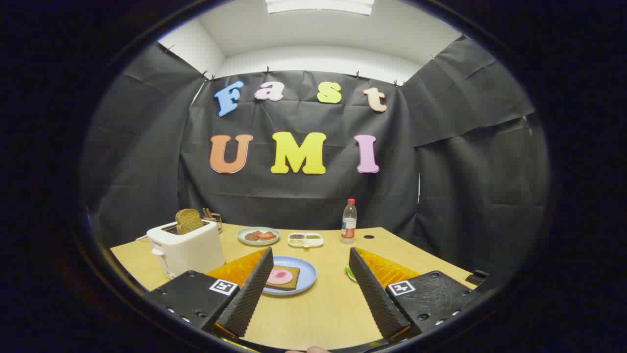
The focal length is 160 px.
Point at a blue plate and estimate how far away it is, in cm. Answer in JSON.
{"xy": [306, 277], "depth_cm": 35.7}
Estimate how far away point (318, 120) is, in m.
1.039
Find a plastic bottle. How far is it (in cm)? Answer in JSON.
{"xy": [349, 221], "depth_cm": 65.6}
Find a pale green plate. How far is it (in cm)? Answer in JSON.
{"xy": [258, 236], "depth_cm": 64.2}
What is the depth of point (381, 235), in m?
0.765
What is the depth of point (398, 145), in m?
1.047
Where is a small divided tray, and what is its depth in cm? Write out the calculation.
Location: (305, 239)
Edge pixels: (287, 240), (324, 240)
Size in the image = 324 - 287 = 37 px
Actual size ≈ 16.4 cm
Distance = focal length · actual size / size in the image = 160 · 16.4 / 37 = 70.9 cm
